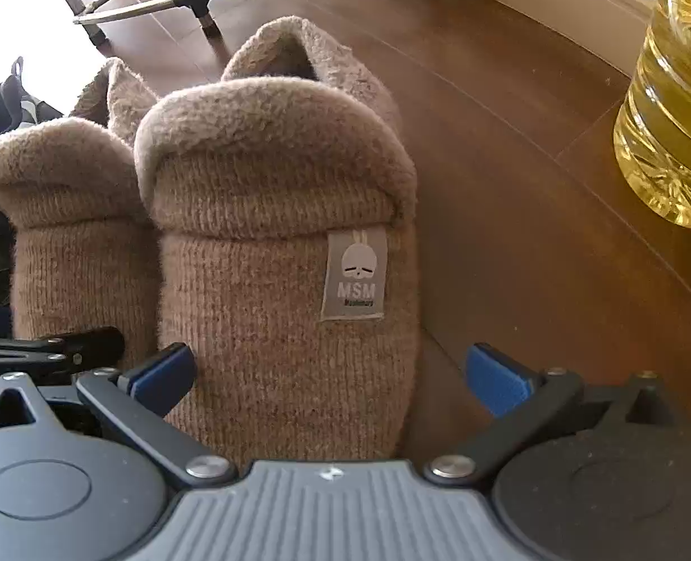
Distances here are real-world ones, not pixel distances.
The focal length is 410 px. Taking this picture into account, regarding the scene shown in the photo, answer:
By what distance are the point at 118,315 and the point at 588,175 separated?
30.8 centimetres

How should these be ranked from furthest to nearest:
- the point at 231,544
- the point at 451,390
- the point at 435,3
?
the point at 435,3 → the point at 451,390 → the point at 231,544

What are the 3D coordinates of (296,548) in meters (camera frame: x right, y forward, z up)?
(-0.006, 0.046, -0.034)

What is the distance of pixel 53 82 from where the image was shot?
0.469 meters

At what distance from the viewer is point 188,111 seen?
13.5cm

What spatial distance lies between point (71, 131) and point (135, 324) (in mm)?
106

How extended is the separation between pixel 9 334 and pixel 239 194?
0.224 meters

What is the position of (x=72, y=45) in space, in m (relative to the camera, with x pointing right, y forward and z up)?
(-0.445, 0.502, 0.376)

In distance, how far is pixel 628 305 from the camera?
21.5 cm

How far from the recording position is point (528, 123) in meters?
0.279

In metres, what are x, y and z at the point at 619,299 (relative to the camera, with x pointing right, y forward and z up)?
(0.167, 0.219, -0.015)

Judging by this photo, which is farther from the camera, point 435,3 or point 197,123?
point 435,3

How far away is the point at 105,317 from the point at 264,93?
0.145 m

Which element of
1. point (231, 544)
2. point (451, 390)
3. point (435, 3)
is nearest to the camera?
point (231, 544)

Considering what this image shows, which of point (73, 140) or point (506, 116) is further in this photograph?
point (506, 116)

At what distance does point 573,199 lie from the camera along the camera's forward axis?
24.9 cm

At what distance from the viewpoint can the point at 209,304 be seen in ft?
0.533

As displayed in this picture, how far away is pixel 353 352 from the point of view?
0.176 m

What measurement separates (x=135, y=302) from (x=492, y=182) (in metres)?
0.231

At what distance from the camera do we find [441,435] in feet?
0.689

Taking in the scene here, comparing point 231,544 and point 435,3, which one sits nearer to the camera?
point 231,544

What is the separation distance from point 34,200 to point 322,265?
160mm

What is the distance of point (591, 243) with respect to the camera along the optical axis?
0.772ft
